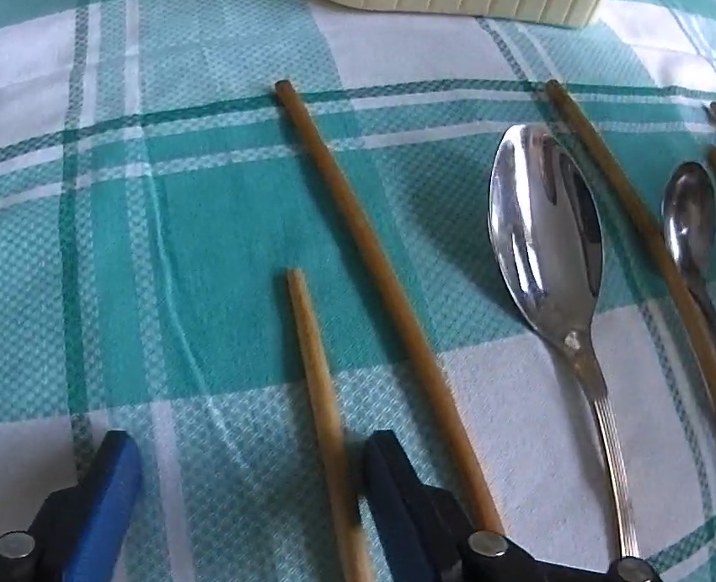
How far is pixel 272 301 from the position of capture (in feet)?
0.451

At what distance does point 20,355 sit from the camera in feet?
0.387

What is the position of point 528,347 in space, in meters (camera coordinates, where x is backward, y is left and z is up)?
(-0.144, -0.050, -0.016)

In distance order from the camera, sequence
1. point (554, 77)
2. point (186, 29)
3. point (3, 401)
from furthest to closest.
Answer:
1. point (554, 77)
2. point (186, 29)
3. point (3, 401)

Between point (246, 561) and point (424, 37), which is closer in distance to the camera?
point (246, 561)

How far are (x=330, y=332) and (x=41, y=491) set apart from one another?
8.6 cm

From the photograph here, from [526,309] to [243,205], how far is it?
0.287 ft

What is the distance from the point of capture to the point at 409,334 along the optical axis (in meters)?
0.137

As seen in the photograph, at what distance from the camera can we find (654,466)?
0.439 ft

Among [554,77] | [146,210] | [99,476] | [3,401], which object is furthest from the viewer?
[554,77]

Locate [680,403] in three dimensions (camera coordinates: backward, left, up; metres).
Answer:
(-0.145, -0.108, -0.034)

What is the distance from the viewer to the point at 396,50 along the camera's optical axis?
0.192 meters

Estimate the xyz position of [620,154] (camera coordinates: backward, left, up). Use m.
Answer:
(-0.189, -0.110, 0.055)

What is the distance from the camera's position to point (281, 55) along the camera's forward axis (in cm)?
18.1

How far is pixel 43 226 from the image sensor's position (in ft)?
0.442

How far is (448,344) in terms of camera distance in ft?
0.461

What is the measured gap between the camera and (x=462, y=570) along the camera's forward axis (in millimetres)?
75

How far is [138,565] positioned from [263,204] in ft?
0.343

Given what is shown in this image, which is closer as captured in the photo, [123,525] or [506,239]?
[123,525]

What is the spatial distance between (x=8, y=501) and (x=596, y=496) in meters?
0.158

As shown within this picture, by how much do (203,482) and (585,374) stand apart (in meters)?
0.110

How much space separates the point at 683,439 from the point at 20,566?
17.7 centimetres

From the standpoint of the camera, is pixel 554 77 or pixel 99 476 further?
pixel 554 77
